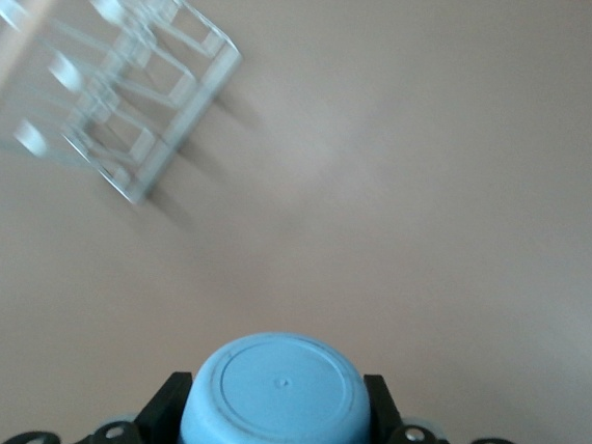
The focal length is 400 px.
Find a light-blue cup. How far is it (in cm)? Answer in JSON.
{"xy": [276, 419], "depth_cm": 12.8}
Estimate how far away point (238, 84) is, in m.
0.467
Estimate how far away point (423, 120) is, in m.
0.410
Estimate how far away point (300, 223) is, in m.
0.449
